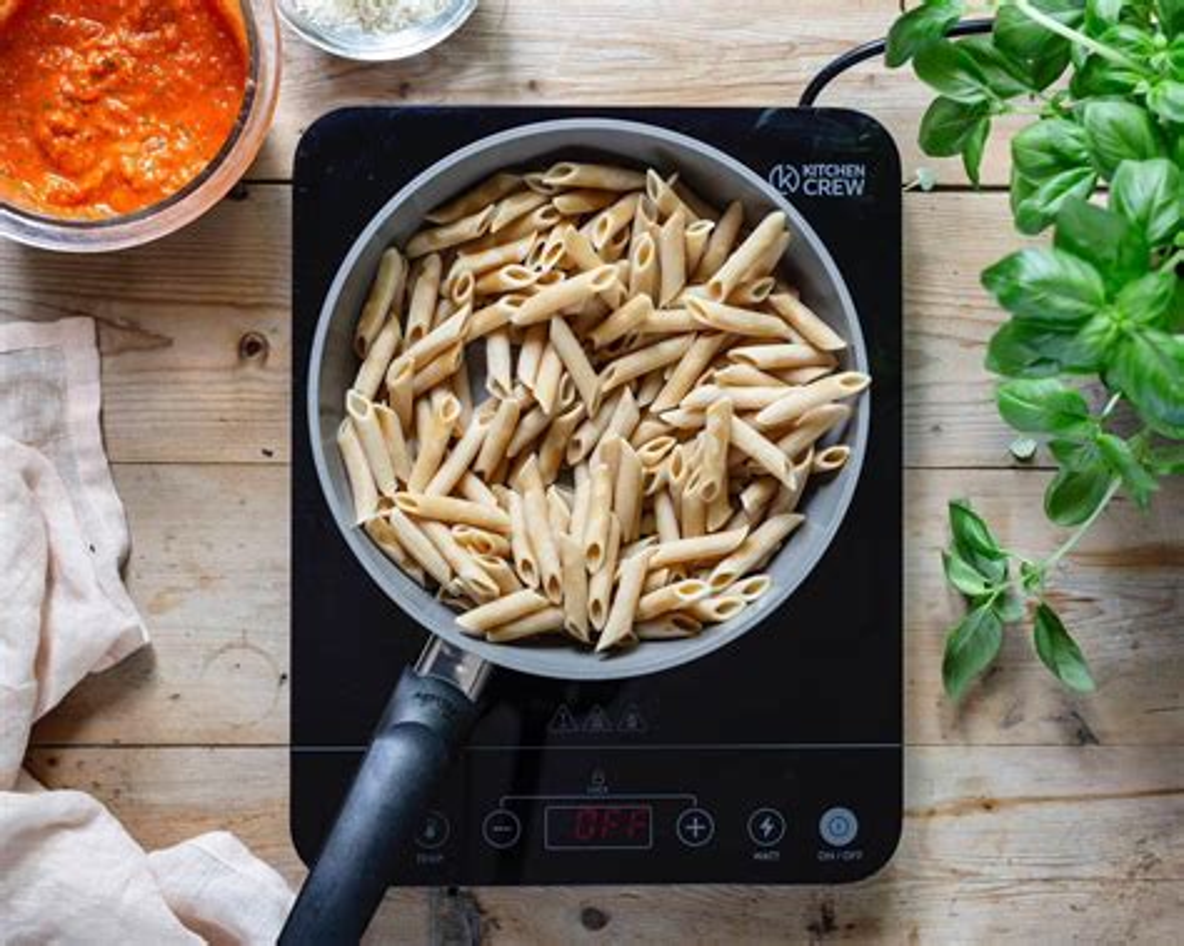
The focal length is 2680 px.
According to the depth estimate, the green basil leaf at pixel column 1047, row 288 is 1006 millimeters from the camera.
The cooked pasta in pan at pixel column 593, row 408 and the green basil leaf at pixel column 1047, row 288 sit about 252 millimeters from each other.
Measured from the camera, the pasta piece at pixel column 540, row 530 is 1168 millimeters away.
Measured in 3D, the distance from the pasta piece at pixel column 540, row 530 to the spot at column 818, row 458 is 125 millimeters.
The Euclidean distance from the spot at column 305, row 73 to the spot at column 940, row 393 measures 329 millimeters.
